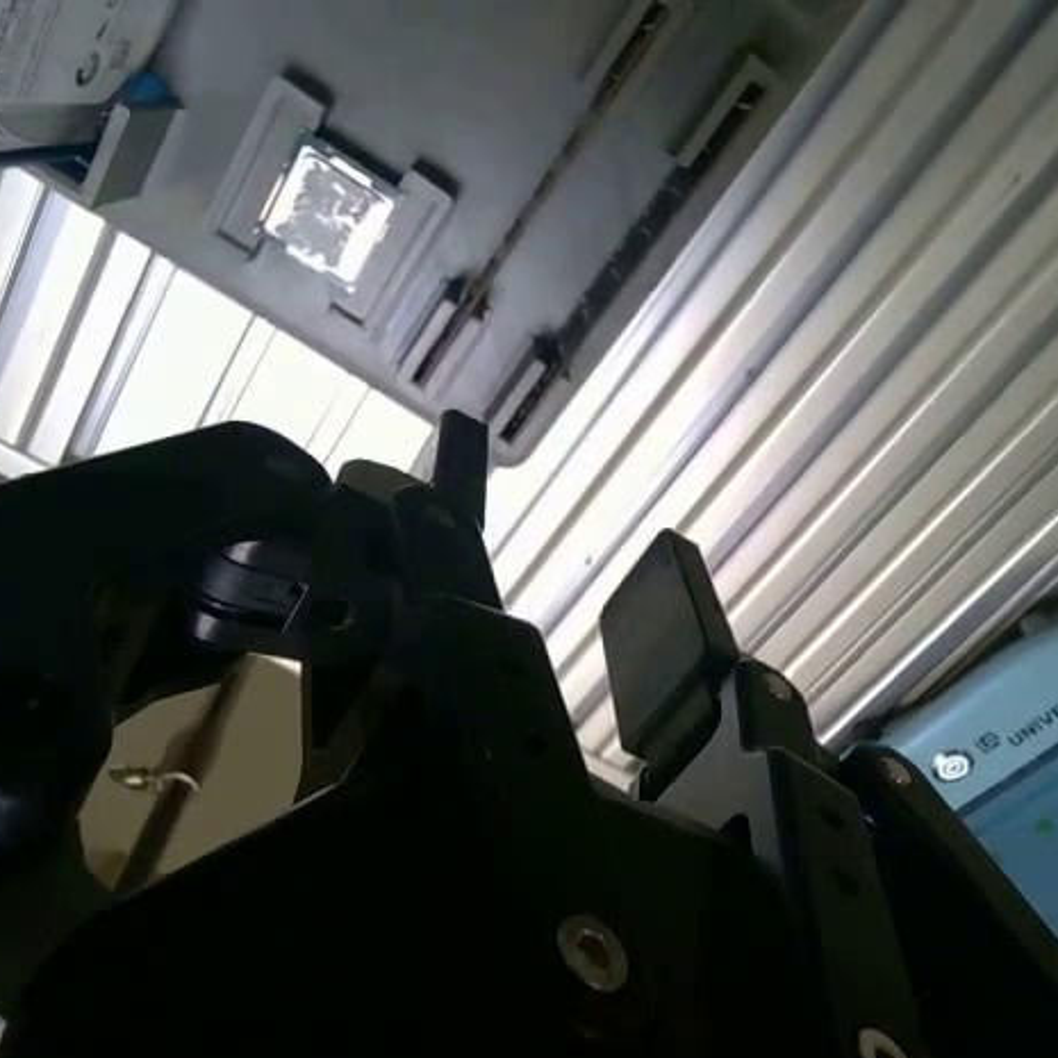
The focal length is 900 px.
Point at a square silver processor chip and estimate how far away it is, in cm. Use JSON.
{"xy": [331, 210], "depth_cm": 28.7}
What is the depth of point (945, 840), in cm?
10.0
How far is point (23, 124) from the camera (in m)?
0.228
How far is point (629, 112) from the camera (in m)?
0.281
